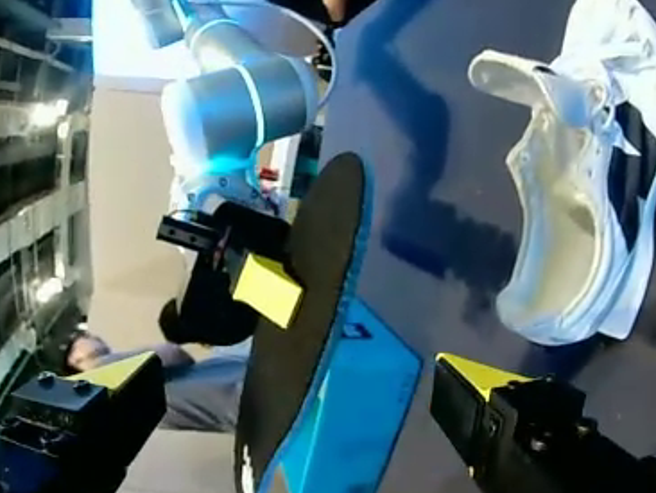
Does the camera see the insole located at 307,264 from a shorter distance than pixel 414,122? yes
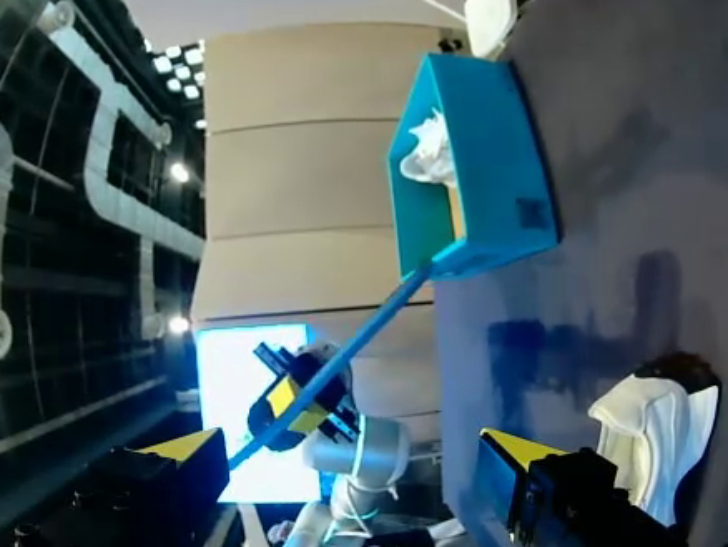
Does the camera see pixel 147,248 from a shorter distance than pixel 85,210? no
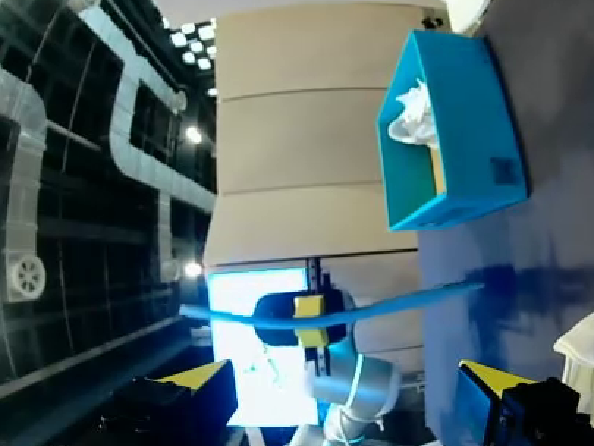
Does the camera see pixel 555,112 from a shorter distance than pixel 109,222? yes
